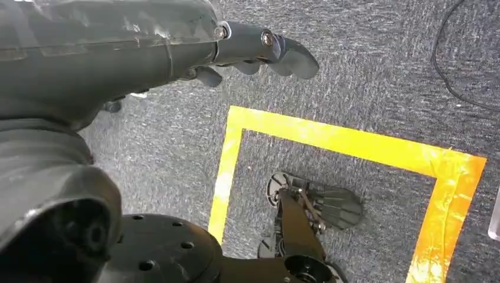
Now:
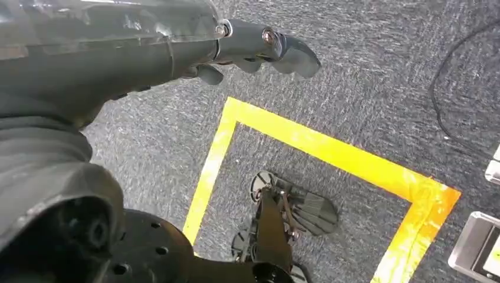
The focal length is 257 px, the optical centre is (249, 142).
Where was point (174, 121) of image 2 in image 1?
[180, 139]
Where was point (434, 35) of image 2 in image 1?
[425, 7]
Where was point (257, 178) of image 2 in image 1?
[272, 181]
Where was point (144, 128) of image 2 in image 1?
[152, 152]
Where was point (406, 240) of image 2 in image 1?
[438, 218]
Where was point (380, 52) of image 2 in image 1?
[374, 33]
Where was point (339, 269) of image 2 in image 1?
[374, 261]
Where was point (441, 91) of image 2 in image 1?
[444, 59]
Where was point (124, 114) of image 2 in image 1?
[131, 142]
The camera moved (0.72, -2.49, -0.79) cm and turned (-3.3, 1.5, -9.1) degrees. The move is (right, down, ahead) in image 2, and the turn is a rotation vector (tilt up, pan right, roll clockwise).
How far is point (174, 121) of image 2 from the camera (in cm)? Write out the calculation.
Same point in image 1: (180, 139)
Lens distortion: small
Without the rotation = (180, 139) rotated by (3.3, -1.5, 9.1) degrees = (175, 113)
Parallax in y = 113 - 121 = -8 px, too small to triangulate
Depth ≈ 87.6 cm
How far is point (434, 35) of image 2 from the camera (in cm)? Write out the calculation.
Same point in image 1: (425, 7)
Lens distortion: small
Without the rotation = (425, 7) rotated by (3.3, -1.5, 9.1) degrees = (441, 20)
Parallax in y = 20 - 35 = -15 px
Pixels from centre = 20 - 142 = -122 px
Depth = (focal length · move down - pixels from centre · move ahead) / parallax = (257 · (-2.49) - (-122) · (-0.79)) / (-15) = (-639.93 - 96.38) / (-15) = -736.31 / (-15) = 49.1 cm
